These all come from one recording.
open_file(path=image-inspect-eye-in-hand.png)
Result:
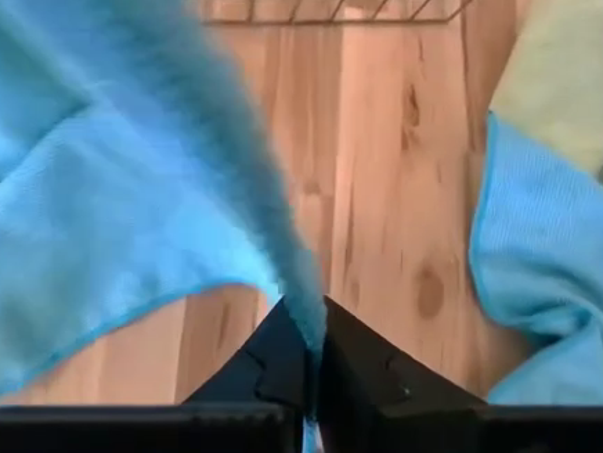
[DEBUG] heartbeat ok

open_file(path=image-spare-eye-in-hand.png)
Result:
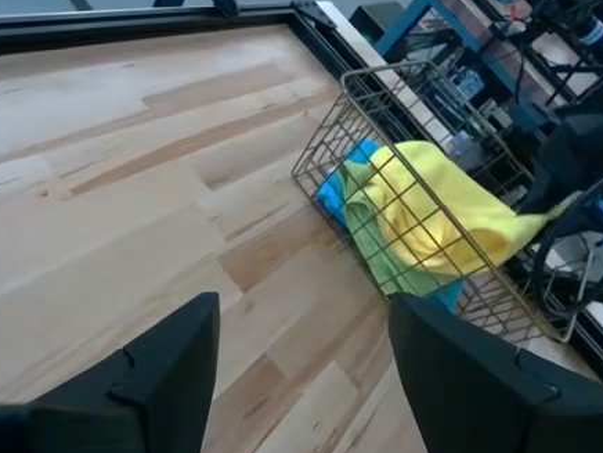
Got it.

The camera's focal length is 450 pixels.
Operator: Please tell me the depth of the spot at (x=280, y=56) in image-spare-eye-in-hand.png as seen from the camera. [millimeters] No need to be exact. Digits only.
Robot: 589
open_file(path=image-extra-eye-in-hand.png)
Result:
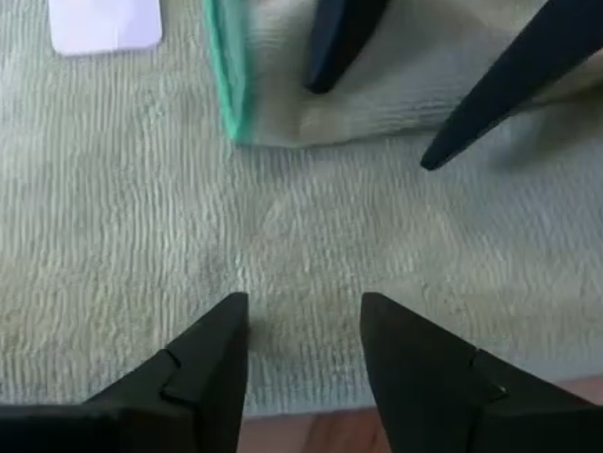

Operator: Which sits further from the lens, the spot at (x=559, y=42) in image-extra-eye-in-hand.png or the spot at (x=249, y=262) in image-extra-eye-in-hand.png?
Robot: spot at (x=249, y=262) in image-extra-eye-in-hand.png
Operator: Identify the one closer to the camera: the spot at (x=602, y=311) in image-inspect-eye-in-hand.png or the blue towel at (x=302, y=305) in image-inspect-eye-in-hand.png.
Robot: blue towel at (x=302, y=305) in image-inspect-eye-in-hand.png
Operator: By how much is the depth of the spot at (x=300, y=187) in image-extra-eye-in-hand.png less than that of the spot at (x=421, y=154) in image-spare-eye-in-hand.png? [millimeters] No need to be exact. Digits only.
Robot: 323
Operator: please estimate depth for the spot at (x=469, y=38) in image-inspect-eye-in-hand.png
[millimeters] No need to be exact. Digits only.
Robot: 309
